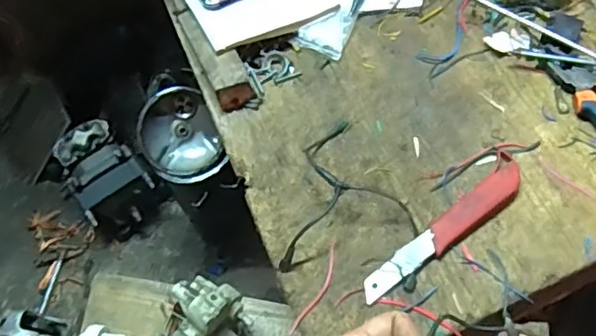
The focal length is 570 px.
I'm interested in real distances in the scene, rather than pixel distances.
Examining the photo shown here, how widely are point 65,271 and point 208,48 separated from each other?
1.568ft

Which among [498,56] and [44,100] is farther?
[44,100]

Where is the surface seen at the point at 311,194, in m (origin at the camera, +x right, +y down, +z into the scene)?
(0.014, 0.024, 0.561)

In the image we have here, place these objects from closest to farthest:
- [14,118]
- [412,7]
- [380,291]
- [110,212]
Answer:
[380,291], [412,7], [110,212], [14,118]

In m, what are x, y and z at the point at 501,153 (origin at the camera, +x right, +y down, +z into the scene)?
(0.200, -0.014, 0.548)

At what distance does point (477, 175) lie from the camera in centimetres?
54.9

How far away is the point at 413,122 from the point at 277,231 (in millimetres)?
177

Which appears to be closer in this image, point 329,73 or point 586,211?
point 586,211

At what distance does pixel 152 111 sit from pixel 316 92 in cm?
22.8

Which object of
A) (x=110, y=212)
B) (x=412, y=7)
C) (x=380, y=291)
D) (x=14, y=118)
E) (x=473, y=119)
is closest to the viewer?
(x=380, y=291)

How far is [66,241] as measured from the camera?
930 millimetres

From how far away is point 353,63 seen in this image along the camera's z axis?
63.0 centimetres

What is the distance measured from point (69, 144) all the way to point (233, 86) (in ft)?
1.163

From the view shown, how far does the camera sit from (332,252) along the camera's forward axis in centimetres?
52.8

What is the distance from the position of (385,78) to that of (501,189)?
17.8cm

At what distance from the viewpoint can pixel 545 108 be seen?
22.53 inches

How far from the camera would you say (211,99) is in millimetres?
617

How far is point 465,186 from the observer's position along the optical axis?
0.542 meters

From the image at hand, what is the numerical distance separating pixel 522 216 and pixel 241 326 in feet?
1.057

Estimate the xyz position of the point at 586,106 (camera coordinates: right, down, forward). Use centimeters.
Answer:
(29.0, -6.2, 55.3)

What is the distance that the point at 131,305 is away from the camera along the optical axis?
71.0 centimetres

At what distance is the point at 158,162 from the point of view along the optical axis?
74.6 centimetres

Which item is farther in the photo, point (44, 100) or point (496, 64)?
point (44, 100)
